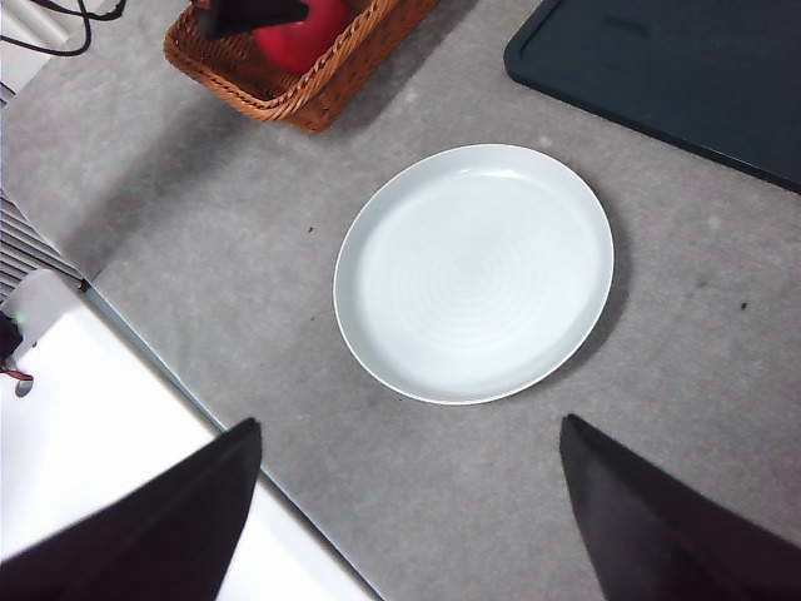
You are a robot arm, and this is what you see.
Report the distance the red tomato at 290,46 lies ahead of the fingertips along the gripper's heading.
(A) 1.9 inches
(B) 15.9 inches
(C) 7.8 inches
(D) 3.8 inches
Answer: B
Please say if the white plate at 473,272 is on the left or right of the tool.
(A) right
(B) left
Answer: A
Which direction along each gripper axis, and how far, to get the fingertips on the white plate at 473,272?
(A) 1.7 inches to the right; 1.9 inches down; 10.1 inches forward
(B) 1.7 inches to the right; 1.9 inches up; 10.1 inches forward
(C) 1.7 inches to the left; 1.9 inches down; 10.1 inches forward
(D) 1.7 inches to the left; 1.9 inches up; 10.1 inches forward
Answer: A
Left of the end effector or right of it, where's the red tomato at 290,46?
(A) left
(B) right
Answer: A
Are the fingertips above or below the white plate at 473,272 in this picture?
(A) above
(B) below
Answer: B
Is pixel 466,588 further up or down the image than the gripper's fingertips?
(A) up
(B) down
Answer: B
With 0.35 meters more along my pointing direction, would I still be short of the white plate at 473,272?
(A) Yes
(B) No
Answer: B
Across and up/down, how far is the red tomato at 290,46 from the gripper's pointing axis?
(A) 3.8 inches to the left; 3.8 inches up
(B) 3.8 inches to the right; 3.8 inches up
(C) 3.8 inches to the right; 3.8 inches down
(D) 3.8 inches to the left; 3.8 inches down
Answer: A
